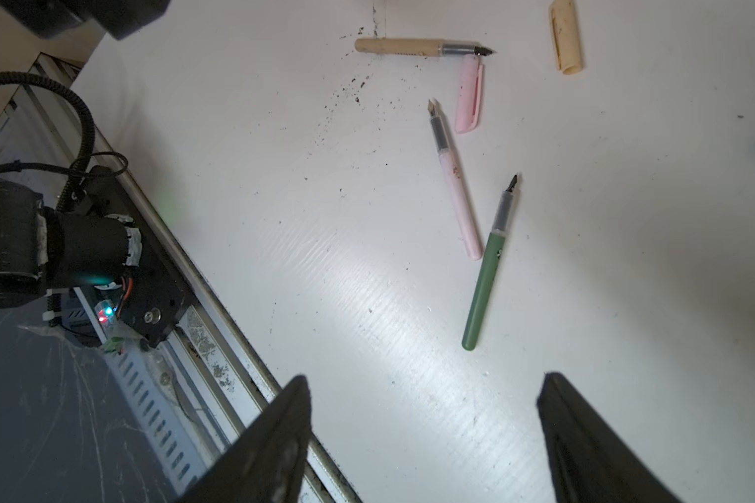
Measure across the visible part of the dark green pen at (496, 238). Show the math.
Physical size ≈ 12.3 cm
Opposite edges: (465, 349), (515, 175)
Apparent size = √((515 - 465)² + (349 - 175)²) = 181 px
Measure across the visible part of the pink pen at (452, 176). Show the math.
Physical size ≈ 12.3 cm
Opposite edges: (430, 100), (477, 259)
Apparent size = √((477 - 430)² + (259 - 100)²) = 166 px
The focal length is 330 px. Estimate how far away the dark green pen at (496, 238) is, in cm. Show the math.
Distance from the camera = focal length · physical size / apparent size = 330 · 12.3 / 181 = 22.4 cm
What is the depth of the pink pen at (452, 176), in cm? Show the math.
Distance from the camera = focal length · physical size / apparent size = 330 · 12.3 / 166 = 24.5 cm
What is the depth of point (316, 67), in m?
0.316
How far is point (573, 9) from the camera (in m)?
0.247
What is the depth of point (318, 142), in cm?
30.4
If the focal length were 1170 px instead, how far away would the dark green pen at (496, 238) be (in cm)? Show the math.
Distance from the camera = focal length · physical size / apparent size = 1170 · 12.3 / 181 = 79.5 cm
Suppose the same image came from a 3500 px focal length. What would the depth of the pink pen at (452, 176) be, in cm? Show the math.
Distance from the camera = focal length · physical size / apparent size = 3500 · 12.3 / 166 = 259.3 cm
